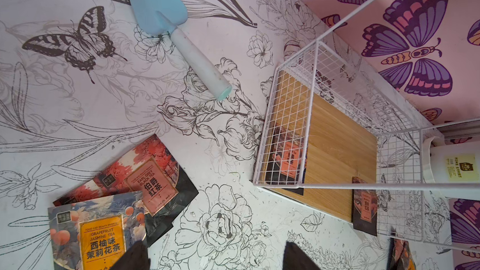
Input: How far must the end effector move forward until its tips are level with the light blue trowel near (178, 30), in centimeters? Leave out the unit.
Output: 22.0
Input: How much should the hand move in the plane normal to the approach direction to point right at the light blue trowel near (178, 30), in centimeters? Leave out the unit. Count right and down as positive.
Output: [-4.9, -10.3]
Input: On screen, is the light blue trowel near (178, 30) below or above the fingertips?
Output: above
